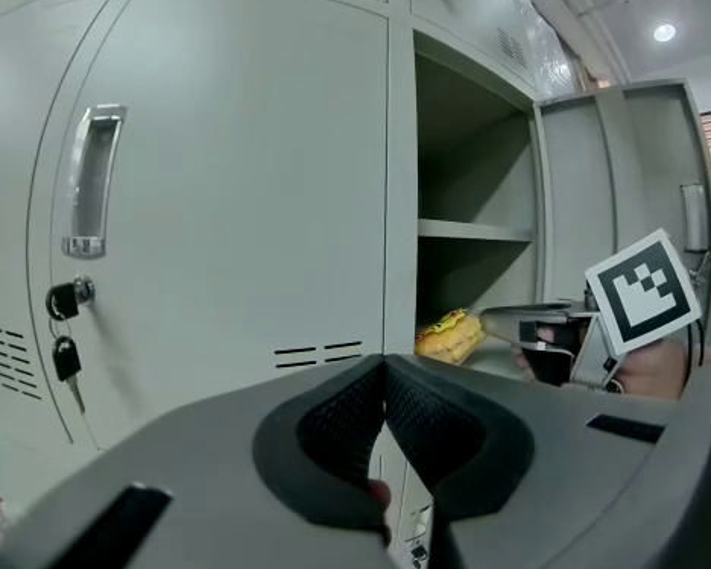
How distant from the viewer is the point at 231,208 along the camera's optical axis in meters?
0.14

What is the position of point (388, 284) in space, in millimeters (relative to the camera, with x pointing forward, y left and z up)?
(182, -26, 0)

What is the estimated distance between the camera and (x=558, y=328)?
0.15 meters

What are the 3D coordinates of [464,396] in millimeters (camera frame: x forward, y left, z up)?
(71, -36, -40)

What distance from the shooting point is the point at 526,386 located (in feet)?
0.23

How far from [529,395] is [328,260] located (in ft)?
0.46

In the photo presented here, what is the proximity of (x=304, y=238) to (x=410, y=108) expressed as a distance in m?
0.15

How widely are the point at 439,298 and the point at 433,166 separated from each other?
0.37 meters

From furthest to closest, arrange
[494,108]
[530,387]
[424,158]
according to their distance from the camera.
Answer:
1. [424,158]
2. [494,108]
3. [530,387]

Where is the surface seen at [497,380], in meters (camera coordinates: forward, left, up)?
(0.079, -0.054, -0.040)

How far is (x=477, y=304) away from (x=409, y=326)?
1.152ft

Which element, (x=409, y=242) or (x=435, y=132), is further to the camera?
(x=435, y=132)

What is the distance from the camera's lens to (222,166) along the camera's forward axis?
0.13 metres

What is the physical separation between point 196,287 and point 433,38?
33.2 centimetres

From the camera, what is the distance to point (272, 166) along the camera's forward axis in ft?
0.46

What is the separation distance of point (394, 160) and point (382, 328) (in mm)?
139

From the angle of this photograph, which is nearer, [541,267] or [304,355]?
[304,355]

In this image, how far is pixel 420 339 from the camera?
9.12 inches

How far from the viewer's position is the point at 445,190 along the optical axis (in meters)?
0.53

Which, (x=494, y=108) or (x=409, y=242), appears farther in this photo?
(x=494, y=108)

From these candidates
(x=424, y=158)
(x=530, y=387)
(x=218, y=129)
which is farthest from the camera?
(x=424, y=158)

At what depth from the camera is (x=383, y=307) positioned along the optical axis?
0.18 m

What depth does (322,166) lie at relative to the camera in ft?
0.49
